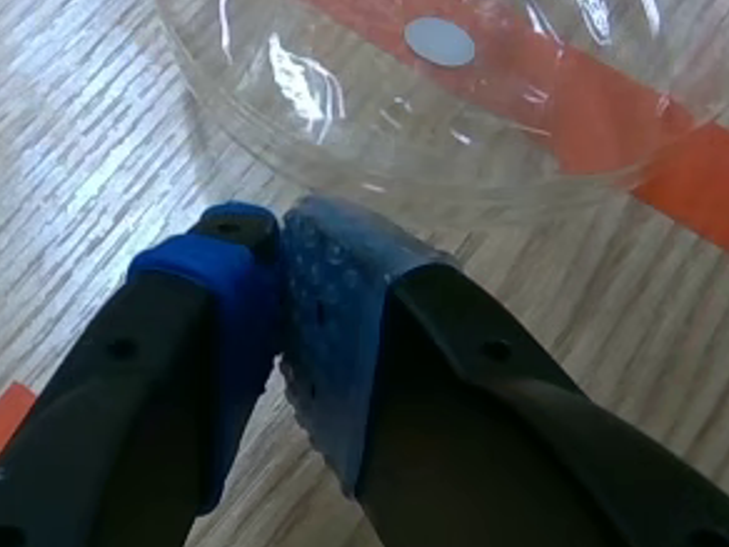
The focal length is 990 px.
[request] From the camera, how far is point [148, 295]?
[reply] The camera's distance to point [148, 295] comes out to 10.0 centimetres.
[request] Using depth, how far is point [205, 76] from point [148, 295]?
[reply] Straight-line distance, point [205, 76] to point [148, 295]: 7.7 centimetres.
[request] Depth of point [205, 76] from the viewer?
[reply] The depth of point [205, 76] is 16.7 centimetres.
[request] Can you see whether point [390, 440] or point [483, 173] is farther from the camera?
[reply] Between point [390, 440] and point [483, 173], the object deeper in the scene is point [483, 173].
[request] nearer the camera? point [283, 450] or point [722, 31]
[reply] Of point [283, 450] and point [722, 31], nearest the camera position is point [283, 450].
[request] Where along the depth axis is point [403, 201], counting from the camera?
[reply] In this image, the depth of point [403, 201] is roughly 15.9 centimetres.
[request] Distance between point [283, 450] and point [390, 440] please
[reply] Straight-line distance, point [283, 450] to point [390, 440]: 4.0 centimetres.
